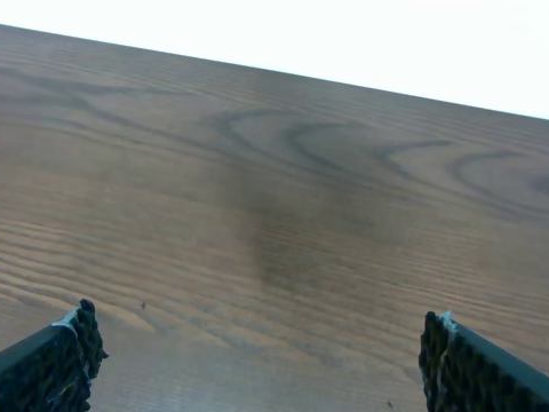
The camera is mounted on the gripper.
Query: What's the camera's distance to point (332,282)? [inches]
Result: 15.1 inches
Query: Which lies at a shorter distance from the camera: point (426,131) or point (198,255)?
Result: point (198,255)
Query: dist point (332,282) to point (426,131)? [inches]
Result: 9.3 inches
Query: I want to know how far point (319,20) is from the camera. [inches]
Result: 16.5 inches
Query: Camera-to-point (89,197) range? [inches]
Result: 15.9 inches
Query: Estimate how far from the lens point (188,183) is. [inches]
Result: 16.5 inches
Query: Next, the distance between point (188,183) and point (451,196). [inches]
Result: 12.0 inches
